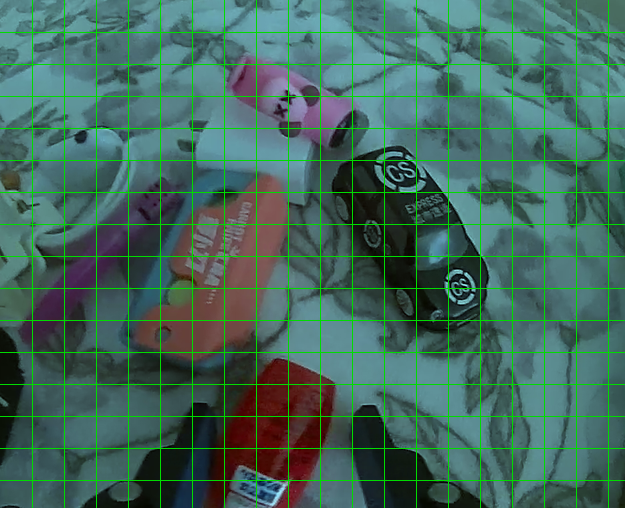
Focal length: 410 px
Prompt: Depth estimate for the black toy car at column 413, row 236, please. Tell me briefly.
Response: Estimated at 12.7 centimeters.

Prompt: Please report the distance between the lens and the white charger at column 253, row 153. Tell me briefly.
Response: Roughly 14.2 centimeters from the viewpoint.

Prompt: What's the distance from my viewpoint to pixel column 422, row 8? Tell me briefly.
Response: Looks like 24.5 centimeters.

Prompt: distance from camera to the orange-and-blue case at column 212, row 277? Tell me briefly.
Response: Approximately 12.2 centimeters.

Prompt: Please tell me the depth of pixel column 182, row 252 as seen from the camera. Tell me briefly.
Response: Estimated at 12.7 centimeters.

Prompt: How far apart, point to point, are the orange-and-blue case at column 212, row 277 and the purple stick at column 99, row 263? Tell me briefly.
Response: Close to 4.4 centimeters.

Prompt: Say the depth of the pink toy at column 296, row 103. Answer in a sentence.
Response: The depth is 12.6 centimeters.

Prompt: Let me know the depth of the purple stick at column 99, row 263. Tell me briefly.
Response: Around 12.9 centimeters.

